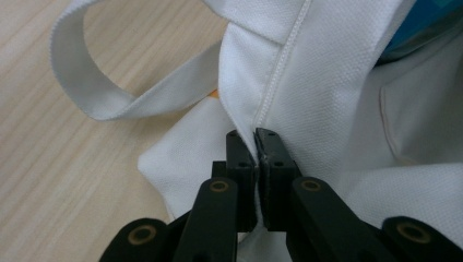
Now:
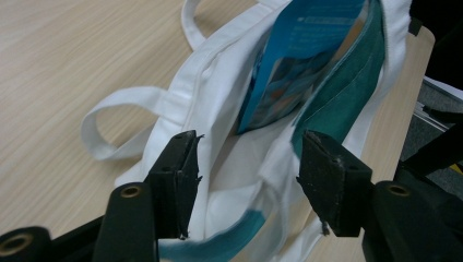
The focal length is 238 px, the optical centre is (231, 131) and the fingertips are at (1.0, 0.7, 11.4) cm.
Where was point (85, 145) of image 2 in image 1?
[69, 95]
